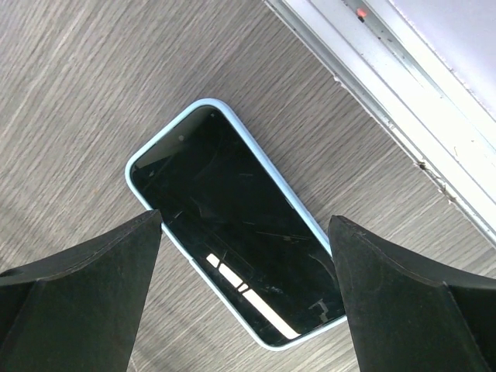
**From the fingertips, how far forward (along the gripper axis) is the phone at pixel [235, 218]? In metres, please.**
Around 0.017 m to go.

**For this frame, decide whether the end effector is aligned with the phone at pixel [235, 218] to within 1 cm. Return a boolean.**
false

